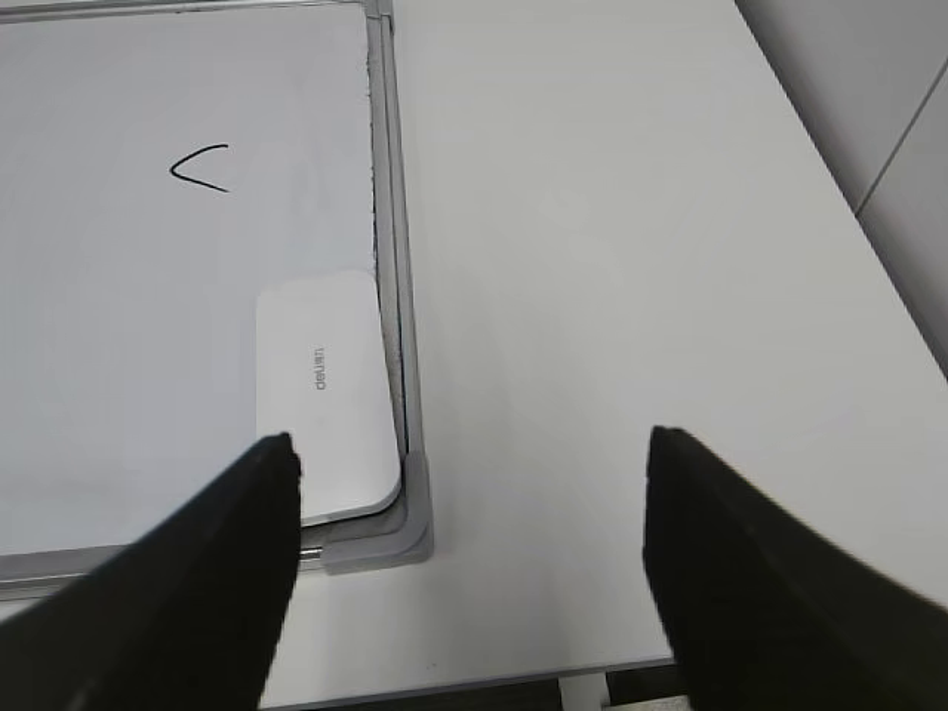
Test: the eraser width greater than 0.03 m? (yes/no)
yes

